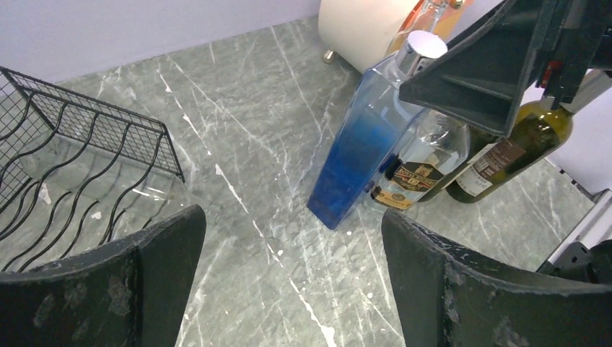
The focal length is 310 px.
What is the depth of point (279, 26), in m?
0.711
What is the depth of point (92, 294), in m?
0.068
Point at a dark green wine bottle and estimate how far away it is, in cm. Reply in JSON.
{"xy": [543, 126], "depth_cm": 40.3}
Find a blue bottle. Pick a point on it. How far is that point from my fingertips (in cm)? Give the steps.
Where the fingertips would meet: at (292, 212), depth ≈ 14.9 cm
Blue bottle: at (379, 116), depth ≈ 28.4 cm
Ahead = object depth - fingertip depth = 28.4 - 14.9 = 13.5 cm
Right of the fingertips ≈ 7.4 cm
Down from the fingertips ≈ -7.2 cm
Distance = sqrt(ahead^2 + right^2 + down^2) = sqrt(13.5^2 + 7.4^2 + (-7.2)^2) = 17.0 cm
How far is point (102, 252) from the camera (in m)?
0.087
